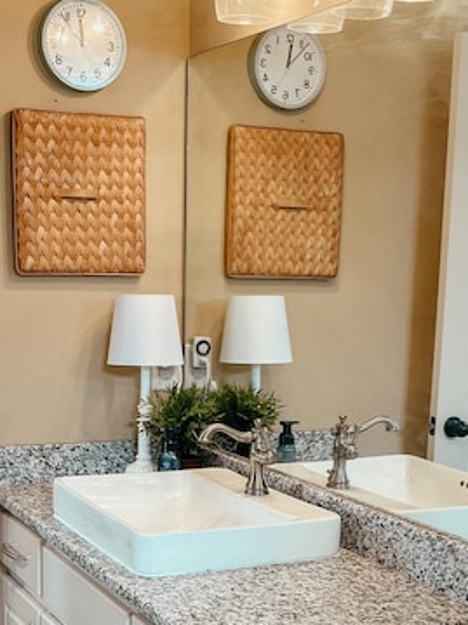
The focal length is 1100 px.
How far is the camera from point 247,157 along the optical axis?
111 inches

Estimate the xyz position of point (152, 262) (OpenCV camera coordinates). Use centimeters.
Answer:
(-23, -13, 309)

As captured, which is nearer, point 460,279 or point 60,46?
point 460,279

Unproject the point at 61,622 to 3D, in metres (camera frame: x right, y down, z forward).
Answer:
(-0.39, 0.70, 2.43)

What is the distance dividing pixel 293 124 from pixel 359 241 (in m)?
0.39

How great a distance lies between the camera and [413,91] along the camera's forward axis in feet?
7.22

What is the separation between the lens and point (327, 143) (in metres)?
2.49

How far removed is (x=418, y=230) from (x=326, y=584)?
70 cm

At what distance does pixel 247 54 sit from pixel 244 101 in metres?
0.11

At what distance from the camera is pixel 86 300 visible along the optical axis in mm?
3003

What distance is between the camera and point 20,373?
9.61 feet

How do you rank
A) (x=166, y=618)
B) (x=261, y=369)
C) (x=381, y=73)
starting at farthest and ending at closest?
(x=261, y=369), (x=381, y=73), (x=166, y=618)

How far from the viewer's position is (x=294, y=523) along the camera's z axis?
2183 mm

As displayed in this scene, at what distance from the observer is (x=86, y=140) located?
9.66 feet

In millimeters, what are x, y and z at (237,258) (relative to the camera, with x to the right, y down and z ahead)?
(9, -133, 2850)

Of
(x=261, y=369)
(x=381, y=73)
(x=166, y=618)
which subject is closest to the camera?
(x=166, y=618)

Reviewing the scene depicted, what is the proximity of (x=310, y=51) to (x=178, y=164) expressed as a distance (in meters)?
0.68

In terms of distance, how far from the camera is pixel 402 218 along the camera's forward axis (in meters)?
2.22

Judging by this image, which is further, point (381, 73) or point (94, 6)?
point (94, 6)

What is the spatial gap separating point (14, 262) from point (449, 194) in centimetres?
127

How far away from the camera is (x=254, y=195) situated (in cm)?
277

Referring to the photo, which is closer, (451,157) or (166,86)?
(451,157)

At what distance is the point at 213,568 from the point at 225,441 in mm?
836
